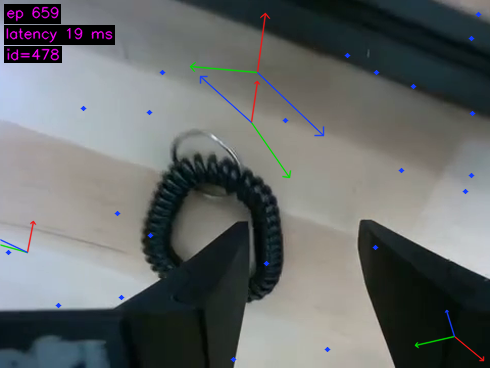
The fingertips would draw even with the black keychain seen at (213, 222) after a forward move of 13 millimetres.
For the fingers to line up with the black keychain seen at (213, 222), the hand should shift 35 millimetres left.
